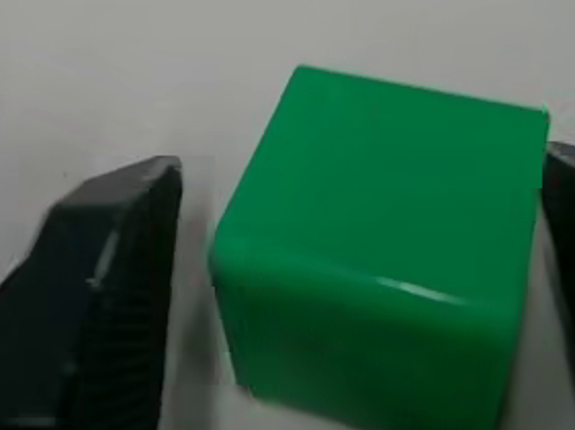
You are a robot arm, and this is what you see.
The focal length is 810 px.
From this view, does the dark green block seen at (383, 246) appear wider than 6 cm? nope
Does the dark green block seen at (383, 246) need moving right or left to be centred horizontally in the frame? left
